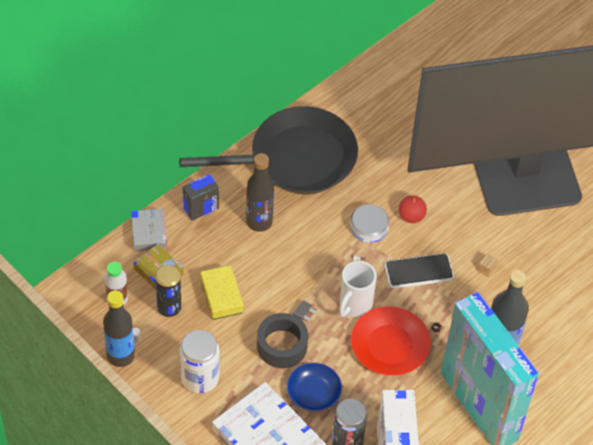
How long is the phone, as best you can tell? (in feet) 0.5
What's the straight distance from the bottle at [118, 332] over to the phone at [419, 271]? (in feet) 2.3
